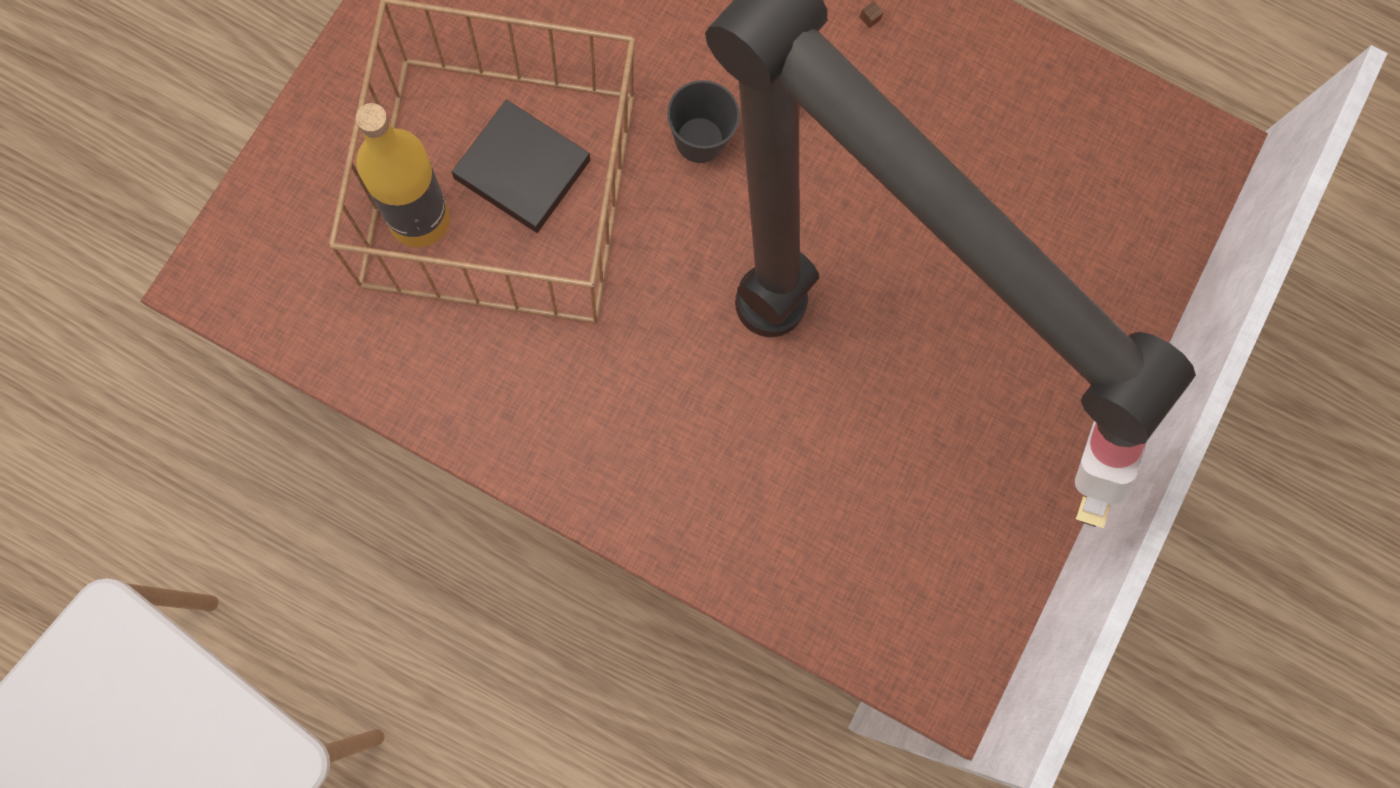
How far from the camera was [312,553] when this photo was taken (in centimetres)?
227.0

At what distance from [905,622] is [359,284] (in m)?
0.768

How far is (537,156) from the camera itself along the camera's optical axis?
5.114ft

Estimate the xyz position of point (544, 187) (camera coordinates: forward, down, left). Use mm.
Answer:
(1551, -253, 191)

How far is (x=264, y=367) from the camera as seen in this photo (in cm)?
151.4

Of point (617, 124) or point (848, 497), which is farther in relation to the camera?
point (848, 497)

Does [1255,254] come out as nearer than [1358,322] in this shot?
Yes

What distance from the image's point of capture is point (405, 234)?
4.947ft

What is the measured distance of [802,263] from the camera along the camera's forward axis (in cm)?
145.1

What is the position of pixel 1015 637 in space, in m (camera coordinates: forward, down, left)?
(1.501, 0.289, -0.374)

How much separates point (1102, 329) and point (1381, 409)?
5.575ft

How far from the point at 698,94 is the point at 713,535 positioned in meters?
0.539

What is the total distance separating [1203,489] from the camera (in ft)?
7.833

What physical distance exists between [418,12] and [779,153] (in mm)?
703

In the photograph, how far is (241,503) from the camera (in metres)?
2.280

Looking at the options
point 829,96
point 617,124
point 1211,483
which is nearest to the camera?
point 829,96

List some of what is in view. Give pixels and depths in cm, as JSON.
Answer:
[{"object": "cup", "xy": [702, 119], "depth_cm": 160.5}, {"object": "box", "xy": [521, 166], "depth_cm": 155.5}]

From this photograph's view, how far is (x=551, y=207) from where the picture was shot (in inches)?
61.13
